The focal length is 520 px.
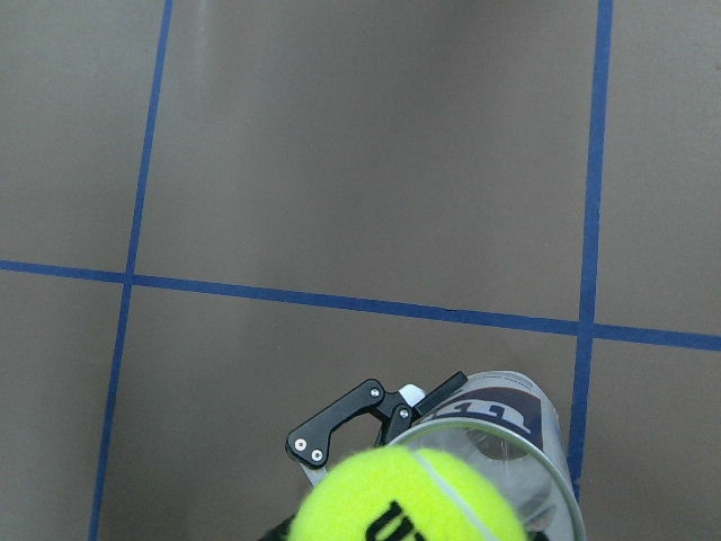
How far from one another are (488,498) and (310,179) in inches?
14.40

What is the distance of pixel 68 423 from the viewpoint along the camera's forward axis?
1.652 ft

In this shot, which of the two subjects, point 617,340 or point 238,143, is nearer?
point 617,340

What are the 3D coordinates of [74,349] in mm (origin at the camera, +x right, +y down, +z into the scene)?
(-281, 80, 509)

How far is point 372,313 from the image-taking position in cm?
41.5

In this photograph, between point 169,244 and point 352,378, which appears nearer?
point 352,378

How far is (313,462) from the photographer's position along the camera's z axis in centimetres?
24.5

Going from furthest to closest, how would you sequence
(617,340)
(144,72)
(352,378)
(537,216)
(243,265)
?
(144,72) → (243,265) → (352,378) → (537,216) → (617,340)

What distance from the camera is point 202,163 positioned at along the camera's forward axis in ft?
1.582

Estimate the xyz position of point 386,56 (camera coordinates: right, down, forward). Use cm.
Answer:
(2.2, -17.6, 43.2)

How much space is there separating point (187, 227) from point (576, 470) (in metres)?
0.377

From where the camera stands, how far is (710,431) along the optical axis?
334mm

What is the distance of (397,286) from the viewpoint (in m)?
0.410

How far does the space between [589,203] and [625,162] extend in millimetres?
37

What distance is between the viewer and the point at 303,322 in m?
0.434

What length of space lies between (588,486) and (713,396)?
10.0cm

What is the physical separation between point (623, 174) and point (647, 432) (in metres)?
0.177

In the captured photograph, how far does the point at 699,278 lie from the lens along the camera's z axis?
34.4cm

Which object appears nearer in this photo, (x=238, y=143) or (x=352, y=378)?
(x=352, y=378)

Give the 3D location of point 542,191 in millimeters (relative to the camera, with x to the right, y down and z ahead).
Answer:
(134, -57, 382)

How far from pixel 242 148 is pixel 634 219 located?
32.5 cm

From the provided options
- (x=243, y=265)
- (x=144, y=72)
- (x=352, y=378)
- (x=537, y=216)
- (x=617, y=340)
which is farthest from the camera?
(x=144, y=72)

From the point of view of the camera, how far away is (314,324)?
43.0 centimetres
